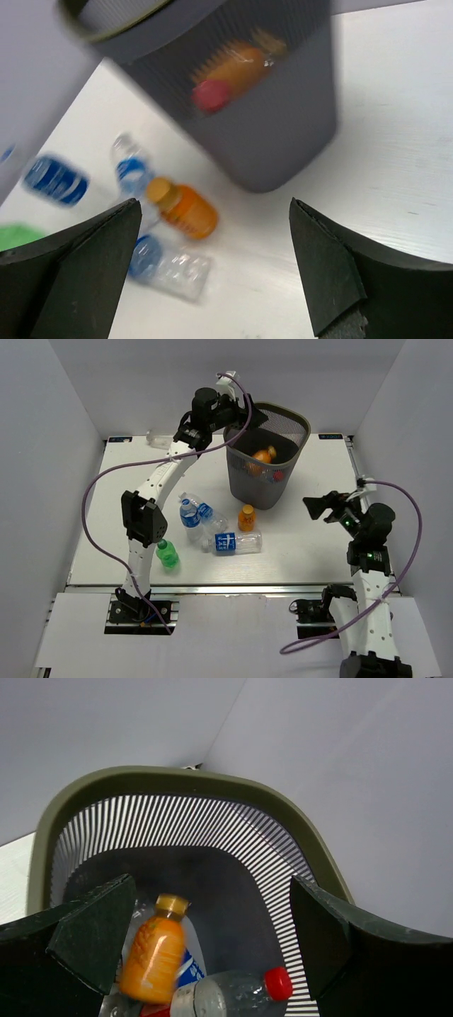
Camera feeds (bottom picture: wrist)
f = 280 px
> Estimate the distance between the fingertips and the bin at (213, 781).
Roughly 135 millimetres
